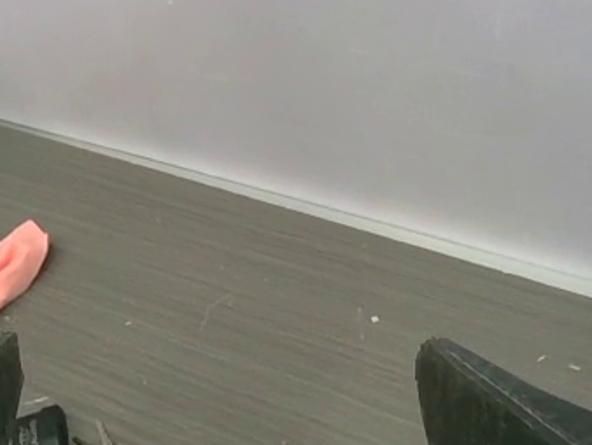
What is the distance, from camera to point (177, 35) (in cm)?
73.0

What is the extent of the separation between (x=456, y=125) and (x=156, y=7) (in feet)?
1.061

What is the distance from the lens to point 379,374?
2.232 feet

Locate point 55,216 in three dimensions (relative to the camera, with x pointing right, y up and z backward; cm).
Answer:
(-29.9, 0.8, -83.3)

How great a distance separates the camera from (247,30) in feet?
2.255

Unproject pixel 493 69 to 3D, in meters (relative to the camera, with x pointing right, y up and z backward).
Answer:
(0.167, 0.130, -0.617)

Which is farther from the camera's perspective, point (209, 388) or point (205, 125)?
point (205, 125)

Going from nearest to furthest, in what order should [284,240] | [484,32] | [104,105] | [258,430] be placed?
[484,32] < [258,430] < [284,240] < [104,105]

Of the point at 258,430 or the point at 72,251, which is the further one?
the point at 72,251

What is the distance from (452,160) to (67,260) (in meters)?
0.443

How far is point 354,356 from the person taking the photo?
0.693 metres

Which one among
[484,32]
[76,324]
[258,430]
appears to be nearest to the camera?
[484,32]

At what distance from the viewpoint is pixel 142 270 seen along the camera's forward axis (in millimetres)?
774

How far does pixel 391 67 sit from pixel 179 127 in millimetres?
290

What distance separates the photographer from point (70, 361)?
69.9cm

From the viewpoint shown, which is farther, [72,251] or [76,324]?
[72,251]

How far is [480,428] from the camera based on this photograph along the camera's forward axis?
0.115 metres

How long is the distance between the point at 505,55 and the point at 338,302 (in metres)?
0.290

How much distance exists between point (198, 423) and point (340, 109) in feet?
1.128

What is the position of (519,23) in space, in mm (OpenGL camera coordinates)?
(177, 158, -578)

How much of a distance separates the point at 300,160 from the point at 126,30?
0.783 feet

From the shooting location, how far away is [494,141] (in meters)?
0.671

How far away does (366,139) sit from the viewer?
731 mm
